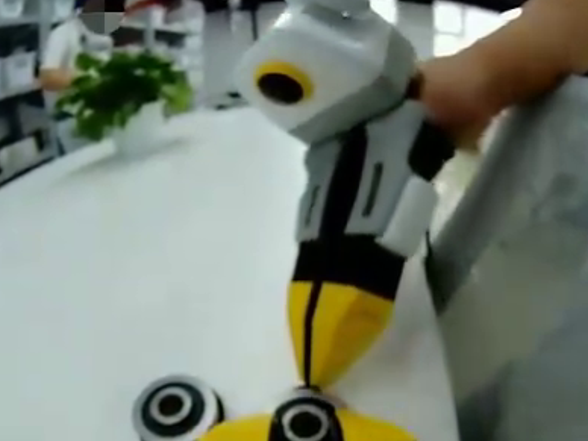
Under 33 cm from the camera, the surface at column 256, row 173?
[a] Yes
[b] No
b
camera distance: the surface at column 470, row 68 less than the surface at column 270, row 41?
[a] No
[b] Yes
a
the depth at the surface at column 120, row 255?
[a] 55.0 cm
[b] 106.8 cm
[c] 207.2 cm
[d] 28.4 cm
d
Estimate the distance from the camera to the surface at column 325, row 176.
[a] 8.4 cm
[b] 17.0 cm
b
From where this photo was taken, how far away is the surface at column 349, row 94?
[a] 23.4 cm
[b] 13.4 cm
b
Tell me how far into the scene the surface at column 115, row 81 sits, measured from the camera.
[a] 34.6 cm
[b] 110.3 cm
[c] 61.7 cm
c
What distance is there between the surface at column 270, row 41 and the surface at column 256, row 173?
[a] 37.9 cm
[b] 18.3 cm
a
